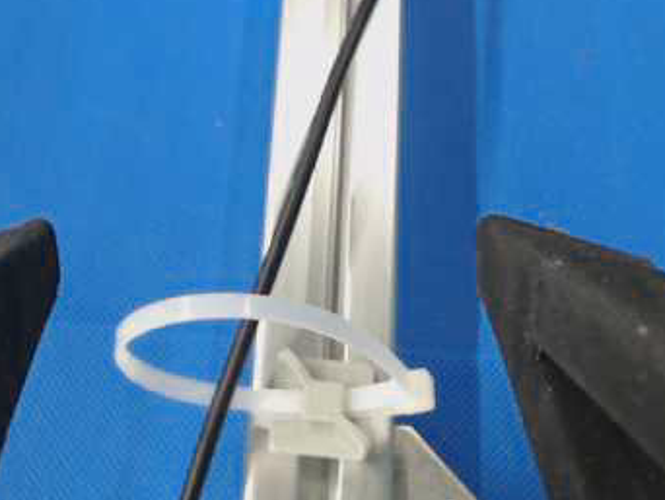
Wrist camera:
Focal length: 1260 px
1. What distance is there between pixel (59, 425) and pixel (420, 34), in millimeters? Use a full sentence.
The real-world distance between pixel (59, 425) and pixel (420, 34) is approximately 138 millimeters.
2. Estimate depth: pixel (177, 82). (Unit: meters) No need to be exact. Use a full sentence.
From the lens, pixel (177, 82) is about 0.32 meters away.
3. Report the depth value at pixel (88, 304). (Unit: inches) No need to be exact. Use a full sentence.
The camera sees pixel (88, 304) at a depth of 11 inches.
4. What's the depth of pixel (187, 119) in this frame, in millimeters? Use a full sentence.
Relative to the camera, pixel (187, 119) sits at a depth of 315 millimeters.
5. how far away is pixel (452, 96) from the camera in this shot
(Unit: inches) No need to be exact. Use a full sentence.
The distance between the lens and pixel (452, 96) is 13 inches.
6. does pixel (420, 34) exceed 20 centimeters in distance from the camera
Yes
